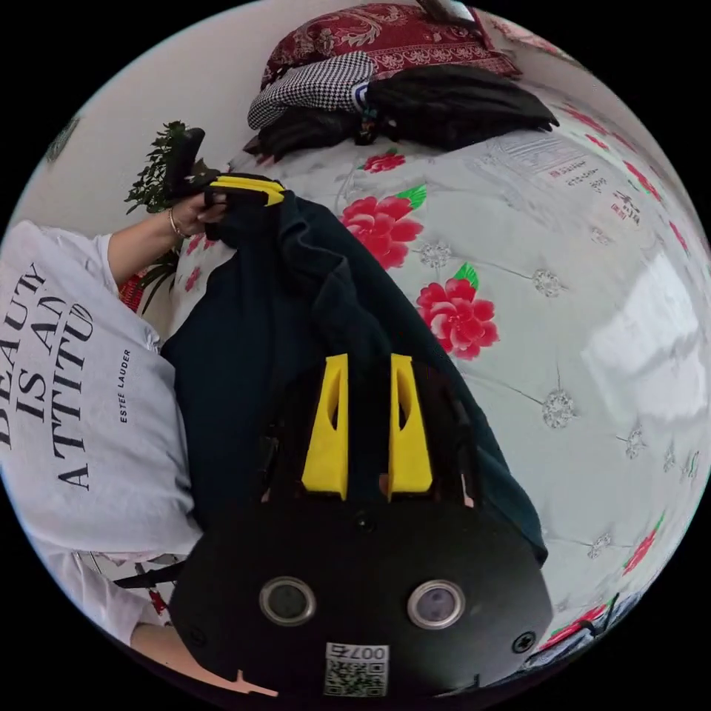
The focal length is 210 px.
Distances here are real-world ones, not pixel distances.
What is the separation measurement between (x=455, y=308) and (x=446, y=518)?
20.2 centimetres

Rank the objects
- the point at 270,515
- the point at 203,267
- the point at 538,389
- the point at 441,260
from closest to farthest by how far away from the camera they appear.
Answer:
the point at 270,515
the point at 538,389
the point at 441,260
the point at 203,267

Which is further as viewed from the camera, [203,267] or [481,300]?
[203,267]

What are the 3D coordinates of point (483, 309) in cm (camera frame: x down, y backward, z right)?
(-5.6, -18.7, 13.2)

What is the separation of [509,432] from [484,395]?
4.3 centimetres

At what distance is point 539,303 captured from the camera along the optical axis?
0.16 meters

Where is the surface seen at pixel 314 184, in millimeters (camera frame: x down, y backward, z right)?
(-401, -359, -94)

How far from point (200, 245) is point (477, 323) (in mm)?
916

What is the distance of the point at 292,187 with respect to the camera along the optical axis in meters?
0.39

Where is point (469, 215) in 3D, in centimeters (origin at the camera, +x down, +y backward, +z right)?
(-19.6, -21.0, 15.0)

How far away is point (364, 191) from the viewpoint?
0.961ft

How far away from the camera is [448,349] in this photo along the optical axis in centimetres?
19.6

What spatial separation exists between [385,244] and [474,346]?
0.17m

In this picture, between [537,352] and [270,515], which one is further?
[537,352]

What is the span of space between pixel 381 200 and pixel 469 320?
24.4cm

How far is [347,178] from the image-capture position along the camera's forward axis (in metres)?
0.32

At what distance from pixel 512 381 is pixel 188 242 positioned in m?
1.24

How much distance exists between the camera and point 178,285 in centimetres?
58.6

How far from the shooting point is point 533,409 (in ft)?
0.49

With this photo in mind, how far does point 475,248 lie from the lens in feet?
0.66

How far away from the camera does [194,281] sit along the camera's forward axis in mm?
507

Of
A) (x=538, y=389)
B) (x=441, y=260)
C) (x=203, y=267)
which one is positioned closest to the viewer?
(x=538, y=389)
